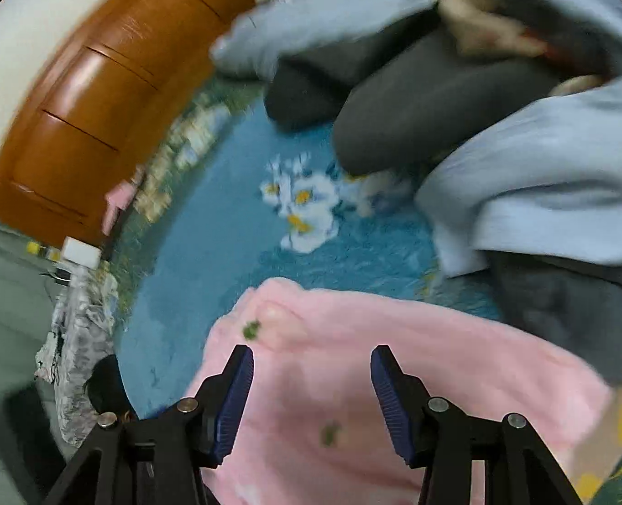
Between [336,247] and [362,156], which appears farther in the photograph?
[336,247]

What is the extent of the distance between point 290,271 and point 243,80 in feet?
1.996

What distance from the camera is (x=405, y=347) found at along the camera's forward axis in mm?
144

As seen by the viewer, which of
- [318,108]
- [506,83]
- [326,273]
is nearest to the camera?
[506,83]

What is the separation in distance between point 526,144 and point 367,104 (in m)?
0.118

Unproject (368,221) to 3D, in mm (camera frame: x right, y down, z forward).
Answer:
(55, -31, 266)

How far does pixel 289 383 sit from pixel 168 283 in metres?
0.384

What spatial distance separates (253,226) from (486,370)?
31.5cm

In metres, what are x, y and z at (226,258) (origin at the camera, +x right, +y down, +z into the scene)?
(-0.116, 0.007, 0.372)

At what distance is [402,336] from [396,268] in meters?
0.092

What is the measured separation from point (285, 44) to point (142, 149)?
71.2 centimetres

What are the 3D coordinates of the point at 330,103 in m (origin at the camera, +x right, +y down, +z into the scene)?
(0.025, -0.191, 0.320)

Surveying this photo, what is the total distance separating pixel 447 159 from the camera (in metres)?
0.139

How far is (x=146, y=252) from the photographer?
1.845 feet

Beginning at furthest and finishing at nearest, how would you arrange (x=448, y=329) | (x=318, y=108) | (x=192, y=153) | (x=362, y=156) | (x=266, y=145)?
(x=192, y=153)
(x=266, y=145)
(x=318, y=108)
(x=362, y=156)
(x=448, y=329)

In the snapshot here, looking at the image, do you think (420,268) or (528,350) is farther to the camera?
(420,268)

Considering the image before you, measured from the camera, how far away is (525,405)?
0.333 feet

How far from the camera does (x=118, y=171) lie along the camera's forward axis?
2.683ft

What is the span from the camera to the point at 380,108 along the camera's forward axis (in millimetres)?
162

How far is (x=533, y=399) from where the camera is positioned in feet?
0.330

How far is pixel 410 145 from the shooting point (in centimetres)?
14.8

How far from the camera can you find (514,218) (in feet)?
0.345

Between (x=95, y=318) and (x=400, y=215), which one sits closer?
(x=400, y=215)
